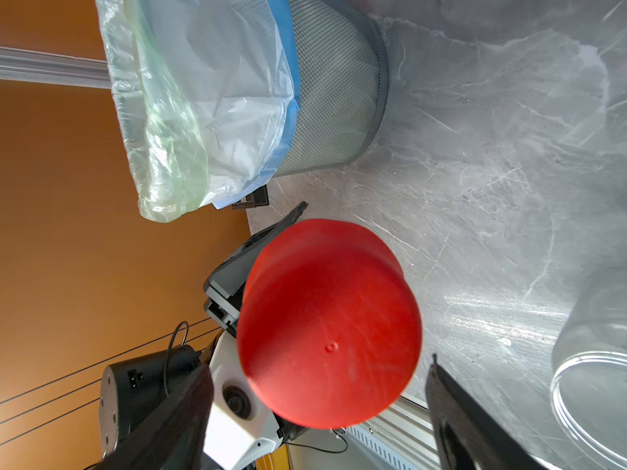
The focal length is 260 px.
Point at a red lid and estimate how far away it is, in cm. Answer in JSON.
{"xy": [328, 337], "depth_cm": 8.5}
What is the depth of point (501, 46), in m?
0.251
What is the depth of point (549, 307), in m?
0.260
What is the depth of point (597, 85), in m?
0.209
